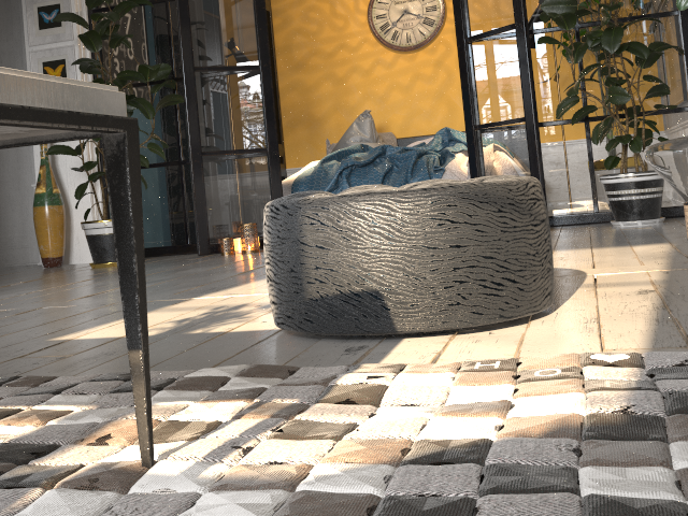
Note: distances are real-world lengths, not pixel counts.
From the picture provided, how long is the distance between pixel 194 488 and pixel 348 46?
804 cm

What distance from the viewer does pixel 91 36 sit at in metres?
5.91

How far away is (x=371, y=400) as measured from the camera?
1.53m

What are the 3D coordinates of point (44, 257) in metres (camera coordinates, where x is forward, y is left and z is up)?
(6.36, 2.02, 0.00)

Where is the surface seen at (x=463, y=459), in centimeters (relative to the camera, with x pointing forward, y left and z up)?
(117, -14, -23)

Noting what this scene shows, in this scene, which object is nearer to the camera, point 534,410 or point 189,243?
point 534,410

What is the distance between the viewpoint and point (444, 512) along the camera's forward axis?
1001 millimetres

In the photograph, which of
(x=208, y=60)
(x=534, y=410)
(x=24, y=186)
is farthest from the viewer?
(x=24, y=186)

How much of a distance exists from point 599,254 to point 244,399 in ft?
8.43

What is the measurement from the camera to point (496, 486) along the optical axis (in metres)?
1.06

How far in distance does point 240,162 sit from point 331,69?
9.86ft

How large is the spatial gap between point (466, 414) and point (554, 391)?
0.16 m

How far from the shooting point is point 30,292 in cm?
443

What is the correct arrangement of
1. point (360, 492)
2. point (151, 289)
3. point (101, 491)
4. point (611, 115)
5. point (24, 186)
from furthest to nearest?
point (24, 186) → point (611, 115) → point (151, 289) → point (101, 491) → point (360, 492)

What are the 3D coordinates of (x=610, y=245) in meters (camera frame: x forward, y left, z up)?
(4.22, -1.15, 0.06)

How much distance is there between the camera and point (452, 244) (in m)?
2.14

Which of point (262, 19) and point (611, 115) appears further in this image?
point (262, 19)

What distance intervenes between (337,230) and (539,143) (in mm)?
3581

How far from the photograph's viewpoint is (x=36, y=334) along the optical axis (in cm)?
286

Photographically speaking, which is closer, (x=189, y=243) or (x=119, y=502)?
(x=119, y=502)

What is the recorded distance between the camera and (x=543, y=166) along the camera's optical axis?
5.95m

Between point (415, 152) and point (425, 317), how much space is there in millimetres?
4622

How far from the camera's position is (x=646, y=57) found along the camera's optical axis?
520 centimetres
